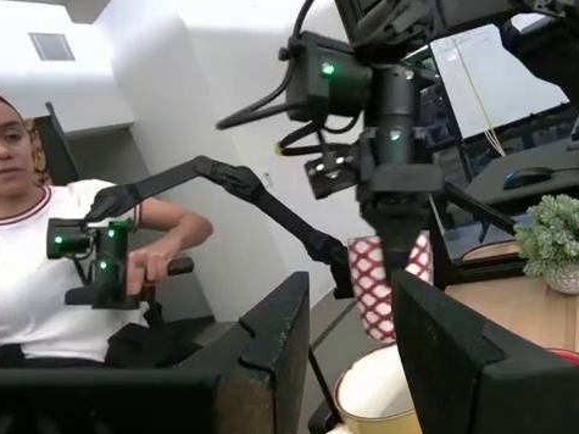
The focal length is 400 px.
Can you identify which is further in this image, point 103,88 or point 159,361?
point 103,88

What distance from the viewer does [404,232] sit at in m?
0.356

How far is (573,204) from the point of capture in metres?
0.539

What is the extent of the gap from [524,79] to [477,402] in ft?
11.056

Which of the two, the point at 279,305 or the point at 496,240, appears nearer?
the point at 279,305

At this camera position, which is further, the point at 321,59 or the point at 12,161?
the point at 12,161

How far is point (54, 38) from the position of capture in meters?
3.380

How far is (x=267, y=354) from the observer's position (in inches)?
2.44

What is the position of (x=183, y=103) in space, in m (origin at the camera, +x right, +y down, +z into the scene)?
(-0.878, -0.951, 3.356)

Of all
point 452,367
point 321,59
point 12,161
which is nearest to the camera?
point 452,367

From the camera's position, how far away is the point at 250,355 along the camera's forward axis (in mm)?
62

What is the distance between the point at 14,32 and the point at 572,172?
12.599ft

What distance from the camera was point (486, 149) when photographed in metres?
3.125

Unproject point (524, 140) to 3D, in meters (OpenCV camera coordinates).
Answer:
(1.855, -0.601, 2.979)

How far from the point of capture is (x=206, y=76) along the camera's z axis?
3.163 meters

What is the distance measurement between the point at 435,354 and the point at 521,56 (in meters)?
0.556

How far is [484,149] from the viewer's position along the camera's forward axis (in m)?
3.133

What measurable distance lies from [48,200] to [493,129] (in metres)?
3.099

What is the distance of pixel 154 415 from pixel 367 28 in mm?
410

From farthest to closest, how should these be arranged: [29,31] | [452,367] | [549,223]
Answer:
1. [29,31]
2. [549,223]
3. [452,367]

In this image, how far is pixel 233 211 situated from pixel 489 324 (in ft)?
11.425

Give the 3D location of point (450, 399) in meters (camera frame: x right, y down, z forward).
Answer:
(0.029, 0.032, 0.068)

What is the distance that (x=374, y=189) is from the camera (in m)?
0.307
